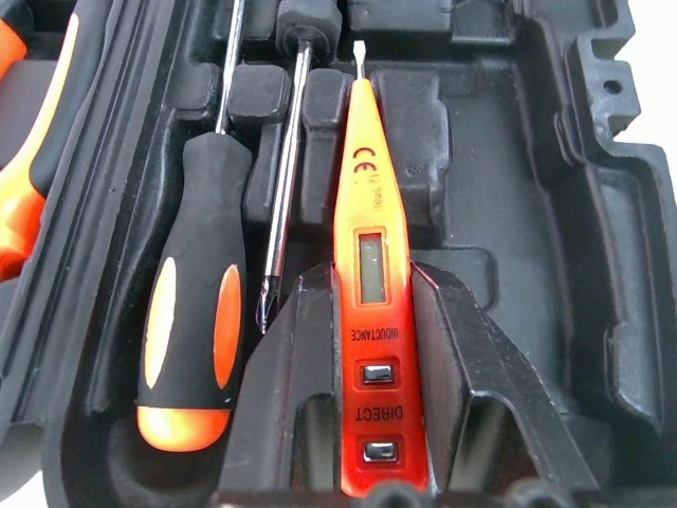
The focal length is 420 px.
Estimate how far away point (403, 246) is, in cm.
9.1
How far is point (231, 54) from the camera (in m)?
0.132
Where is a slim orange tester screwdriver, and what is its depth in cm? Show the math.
Position in the image: (367, 243)
Edge pixels: (335, 270), (409, 266)
Size in the image = √((409 - 335)² + (270 - 266)²) = 74 px
True size ≈ 1.6 cm
Distance from the camera = focal length × true size / size in the image = 420 × 1.6 / 74 = 9.1 cm
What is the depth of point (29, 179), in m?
0.112
